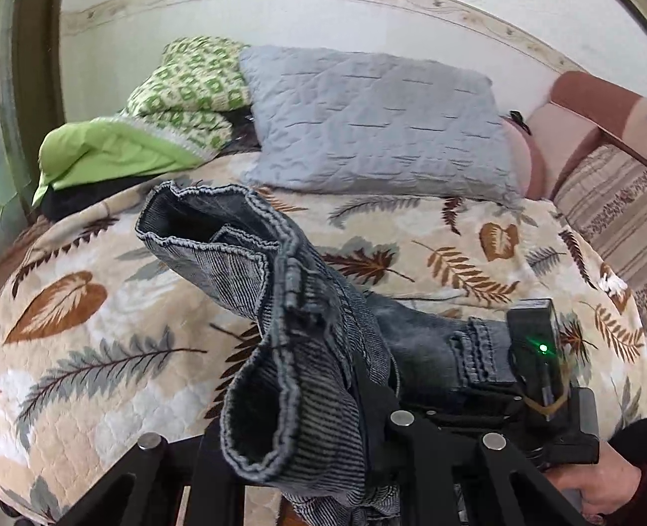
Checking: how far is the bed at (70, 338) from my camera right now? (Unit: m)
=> The depth is 0.246 metres.
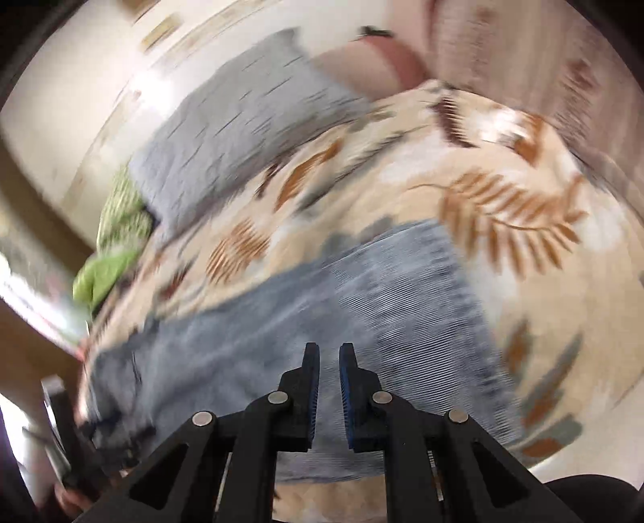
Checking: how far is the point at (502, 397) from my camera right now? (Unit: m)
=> The depth is 0.093 metres.
